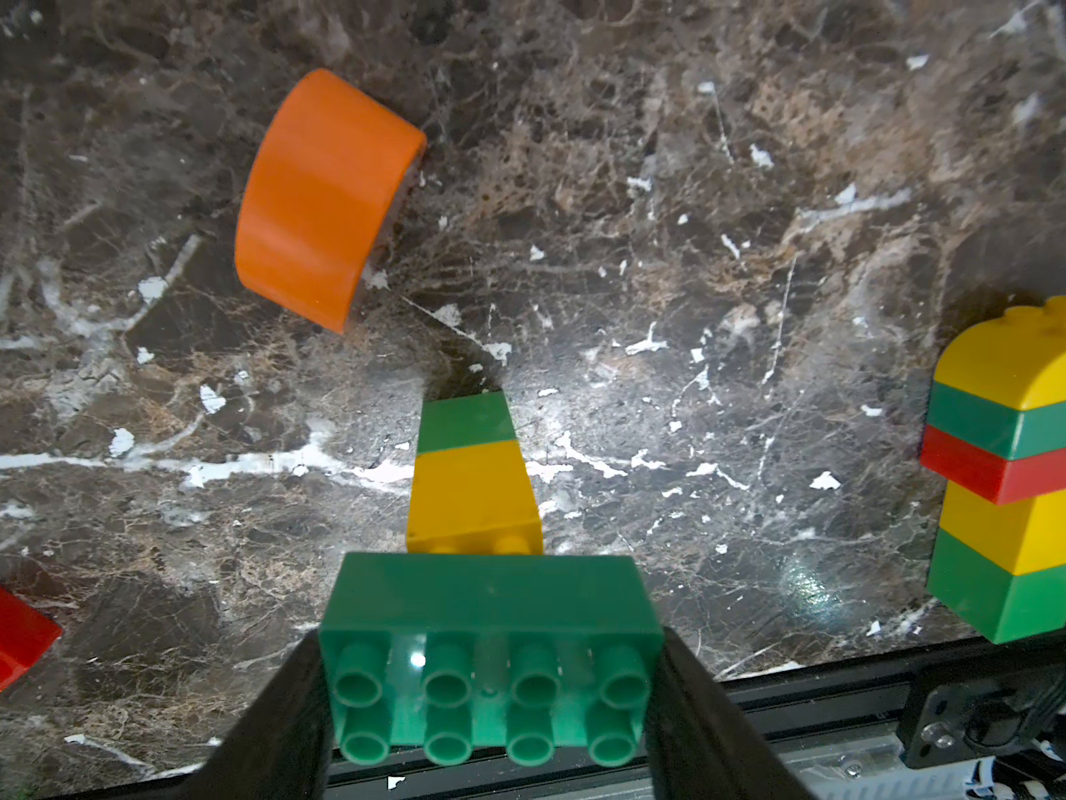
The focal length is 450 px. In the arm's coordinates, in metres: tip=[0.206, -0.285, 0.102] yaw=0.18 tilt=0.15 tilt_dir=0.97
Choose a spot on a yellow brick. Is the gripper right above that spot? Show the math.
Yellow brick: pixel (474, 509)
Spot straight below the gripper: (484, 654)
Error right in the image ≈ 0.000 m
Error up in the image ≈ 0.018 m
Image right, in the arm's axes = (cos(yaw), sin(yaw)) = (cos(0.18), sin(0.18)) = (0.984, 0.179)
Image up, in the arm's axes = (-sin(yaw), cos(yaw)) = (-0.179, 0.984)
Move = error right × image right + error up × image up = 0.000 × (0.984, 0.179) + 0.018 × (-0.179, 0.984) = (-0.003, 0.018) m
New position = tip + move = (0.206, -0.285) + (-0.003, 0.018) = (0.203, -0.267) m
Distance to move = √((-0.003)² + 0.018²) = 0.018 m
Lined up (within 0.02 m)? 0.018 < 0.02, so yes
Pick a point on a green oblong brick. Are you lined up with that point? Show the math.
Green oblong brick: pixel (470, 421)
Spot straight below the gripper: (484, 654)
Error right in the image ≈ 0.003 m
Error up in the image ≈ 0.022 m
Image right, in the arm's axes = (cos(yaw), sin(yaw)) = (cos(0.18), sin(0.18)) = (0.984, 0.179)
Image up, in the arm's axes = (-sin(yaw), cos(yaw)) = (-0.179, 0.984)
Move = error right × image right + error up × image up = 0.003 × (0.984, 0.179) + 0.022 × (-0.179, 0.984) = (-0.001, 0.022) m
New position = tip + move = (0.206, -0.285) + (-0.001, 0.022) = (0.205, -0.263) m
Distance to move = √((-0.001)² + 0.022²) = 0.022 m
Lined up (within 0.02 m)? 0.022 ≥ 0.02, so no
